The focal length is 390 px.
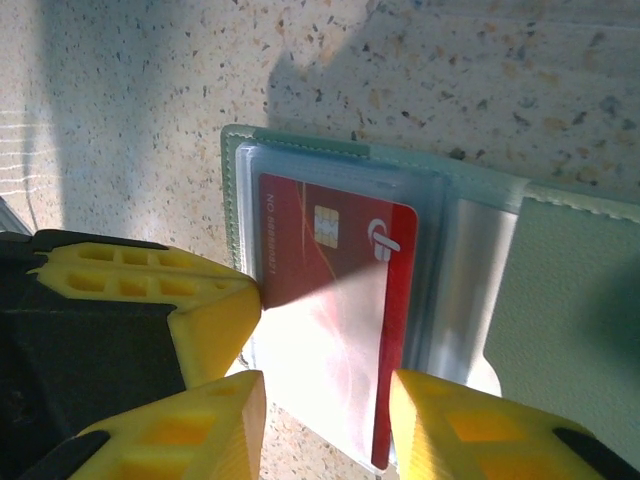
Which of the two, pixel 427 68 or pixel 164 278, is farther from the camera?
pixel 164 278

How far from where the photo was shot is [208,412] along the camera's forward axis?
7.0 centimetres

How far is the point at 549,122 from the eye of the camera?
7.9 centimetres

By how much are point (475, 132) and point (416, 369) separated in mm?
65

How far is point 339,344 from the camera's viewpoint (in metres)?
0.12

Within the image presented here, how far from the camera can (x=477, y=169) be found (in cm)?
9.1

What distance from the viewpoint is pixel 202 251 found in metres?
0.18

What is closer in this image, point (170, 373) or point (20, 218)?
point (170, 373)

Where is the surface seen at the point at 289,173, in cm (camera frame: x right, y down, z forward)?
(-0.9, -2.0, 11.4)

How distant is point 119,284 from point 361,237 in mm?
68

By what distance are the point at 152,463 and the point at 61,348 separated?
5.0 cm

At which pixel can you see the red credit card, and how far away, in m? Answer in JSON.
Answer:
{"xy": [330, 270], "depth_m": 0.113}

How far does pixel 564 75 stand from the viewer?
7.5 cm

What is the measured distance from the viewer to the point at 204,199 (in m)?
0.17

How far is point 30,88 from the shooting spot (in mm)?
290

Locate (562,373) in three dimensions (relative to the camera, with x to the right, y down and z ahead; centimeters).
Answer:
(5.1, 2.8, 8.3)

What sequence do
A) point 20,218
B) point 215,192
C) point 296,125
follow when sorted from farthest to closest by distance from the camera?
point 20,218
point 215,192
point 296,125

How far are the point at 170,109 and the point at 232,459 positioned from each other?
0.15 metres
